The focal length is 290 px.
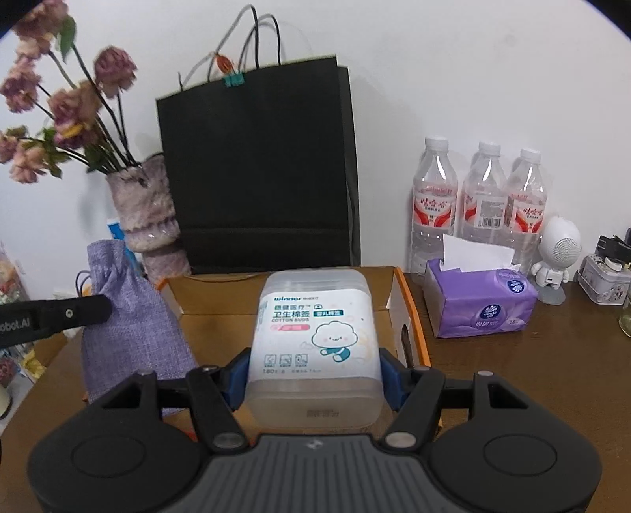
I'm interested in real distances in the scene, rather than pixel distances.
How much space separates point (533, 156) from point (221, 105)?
1.375 feet

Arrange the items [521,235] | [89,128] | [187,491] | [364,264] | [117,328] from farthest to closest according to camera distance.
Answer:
1. [364,264]
2. [521,235]
3. [89,128]
4. [117,328]
5. [187,491]

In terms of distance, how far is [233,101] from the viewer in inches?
11.23

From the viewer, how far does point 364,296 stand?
0.144 meters

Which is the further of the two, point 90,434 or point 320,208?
point 320,208

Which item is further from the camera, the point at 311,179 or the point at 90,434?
the point at 311,179

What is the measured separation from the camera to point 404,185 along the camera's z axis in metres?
0.414

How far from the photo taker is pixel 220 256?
1.346 feet

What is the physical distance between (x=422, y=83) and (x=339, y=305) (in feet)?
1.201

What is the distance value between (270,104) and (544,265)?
470 mm

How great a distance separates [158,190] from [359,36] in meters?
0.383

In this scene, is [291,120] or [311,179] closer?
[291,120]

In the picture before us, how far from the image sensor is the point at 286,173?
1.055 feet

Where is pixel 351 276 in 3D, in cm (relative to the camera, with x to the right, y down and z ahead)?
(1.9, -0.5, 15.6)

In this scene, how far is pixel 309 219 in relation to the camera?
1.141 feet

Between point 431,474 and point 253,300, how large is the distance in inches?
15.04

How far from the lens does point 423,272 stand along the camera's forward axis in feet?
1.391

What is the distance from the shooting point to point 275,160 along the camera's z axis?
31.6 cm

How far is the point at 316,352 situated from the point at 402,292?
23.4cm

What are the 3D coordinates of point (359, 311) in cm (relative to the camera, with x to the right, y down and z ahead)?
(2.0, 1.2, 13.6)

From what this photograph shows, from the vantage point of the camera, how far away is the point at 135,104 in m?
0.406

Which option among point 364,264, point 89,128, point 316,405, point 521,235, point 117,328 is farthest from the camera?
point 364,264

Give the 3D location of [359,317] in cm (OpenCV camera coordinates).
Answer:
(2.0, 1.5, 13.4)
